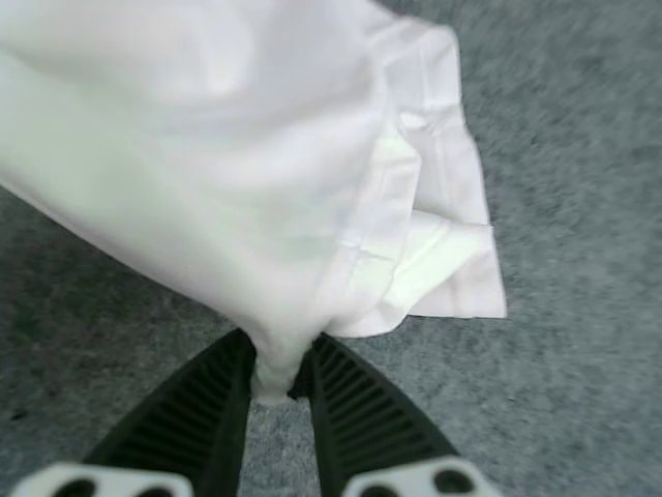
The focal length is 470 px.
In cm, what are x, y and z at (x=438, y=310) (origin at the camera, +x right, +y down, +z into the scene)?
(4.7, 2.8, 19.5)

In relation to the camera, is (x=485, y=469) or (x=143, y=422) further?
(x=485, y=469)

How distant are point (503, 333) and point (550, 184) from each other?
73mm

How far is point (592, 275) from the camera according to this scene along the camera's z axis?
209mm

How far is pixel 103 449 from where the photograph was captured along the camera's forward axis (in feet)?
0.259

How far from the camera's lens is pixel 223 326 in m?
0.191

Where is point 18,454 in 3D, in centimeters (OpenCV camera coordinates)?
(-11.4, 7.8, 17.4)

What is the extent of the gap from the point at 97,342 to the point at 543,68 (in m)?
0.236

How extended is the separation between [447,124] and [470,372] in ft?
0.339

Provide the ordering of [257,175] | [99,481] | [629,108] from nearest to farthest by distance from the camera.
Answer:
[99,481] < [257,175] < [629,108]

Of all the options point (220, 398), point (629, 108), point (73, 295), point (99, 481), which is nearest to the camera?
point (99, 481)

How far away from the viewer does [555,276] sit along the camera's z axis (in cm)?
20.8

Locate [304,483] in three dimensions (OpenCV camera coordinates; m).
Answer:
(-0.008, 0.092, 0.181)

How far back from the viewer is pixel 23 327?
18.3cm

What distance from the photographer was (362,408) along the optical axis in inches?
3.79

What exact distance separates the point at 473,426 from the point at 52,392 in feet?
0.542

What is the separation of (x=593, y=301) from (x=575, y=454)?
0.210ft

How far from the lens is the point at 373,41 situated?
19.2 cm

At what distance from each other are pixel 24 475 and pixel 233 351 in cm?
12.2

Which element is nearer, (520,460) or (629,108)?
(520,460)

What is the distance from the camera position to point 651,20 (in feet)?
0.794

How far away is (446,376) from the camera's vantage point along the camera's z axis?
0.195 m

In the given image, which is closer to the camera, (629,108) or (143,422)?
(143,422)
